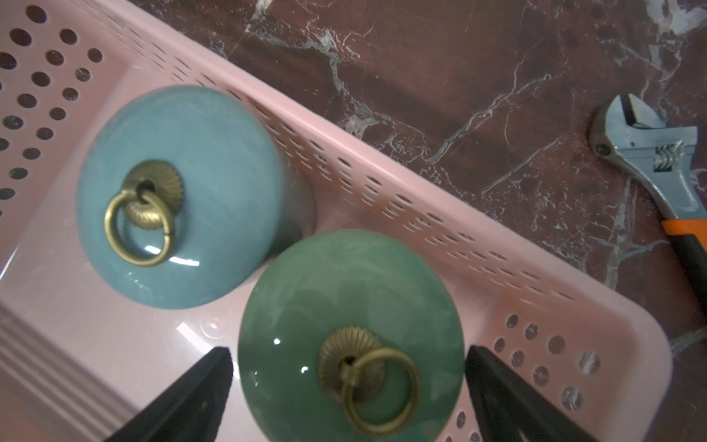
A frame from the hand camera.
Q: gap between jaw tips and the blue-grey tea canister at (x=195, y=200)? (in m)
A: About 0.077m
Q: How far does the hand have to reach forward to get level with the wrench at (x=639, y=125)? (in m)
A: About 0.110m
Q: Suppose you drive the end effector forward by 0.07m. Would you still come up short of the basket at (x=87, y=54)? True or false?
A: True
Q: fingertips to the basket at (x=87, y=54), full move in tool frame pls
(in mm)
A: 176mm left / 105mm up / 129mm forward
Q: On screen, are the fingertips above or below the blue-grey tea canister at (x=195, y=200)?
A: Below
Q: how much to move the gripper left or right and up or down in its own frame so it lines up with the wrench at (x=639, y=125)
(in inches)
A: 7.5in right / 2.6in up
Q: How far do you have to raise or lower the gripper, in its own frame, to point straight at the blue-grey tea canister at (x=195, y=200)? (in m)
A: 0.055m up
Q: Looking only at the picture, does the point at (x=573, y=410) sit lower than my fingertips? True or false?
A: True
